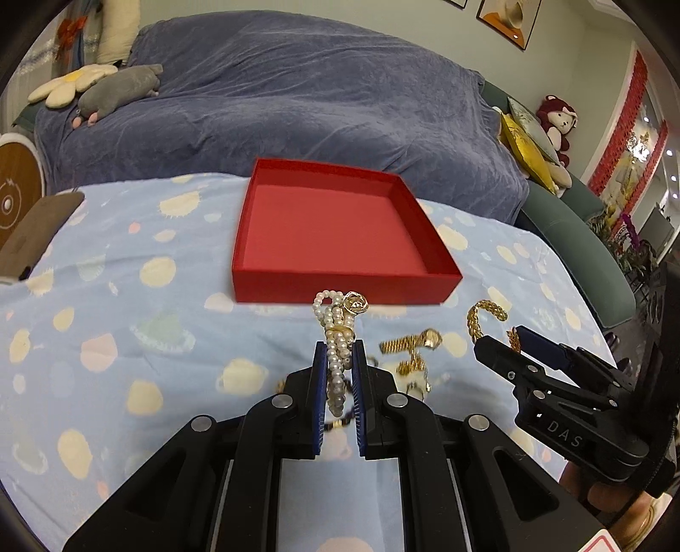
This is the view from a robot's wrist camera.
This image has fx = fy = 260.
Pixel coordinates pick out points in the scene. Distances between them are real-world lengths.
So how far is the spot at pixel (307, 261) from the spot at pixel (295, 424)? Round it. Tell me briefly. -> That's roughly 10 in.
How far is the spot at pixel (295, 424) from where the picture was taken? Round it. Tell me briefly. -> Estimated at 3 in.
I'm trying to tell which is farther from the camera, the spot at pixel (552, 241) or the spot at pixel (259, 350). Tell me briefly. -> My answer is the spot at pixel (552, 241).
